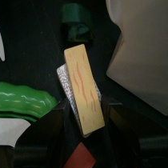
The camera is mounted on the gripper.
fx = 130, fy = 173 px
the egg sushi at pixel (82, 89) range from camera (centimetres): 13.6
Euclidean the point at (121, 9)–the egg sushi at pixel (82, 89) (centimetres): 6.7
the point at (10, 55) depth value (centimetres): 16.6
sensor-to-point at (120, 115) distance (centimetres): 9.8
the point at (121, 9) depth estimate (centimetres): 9.9
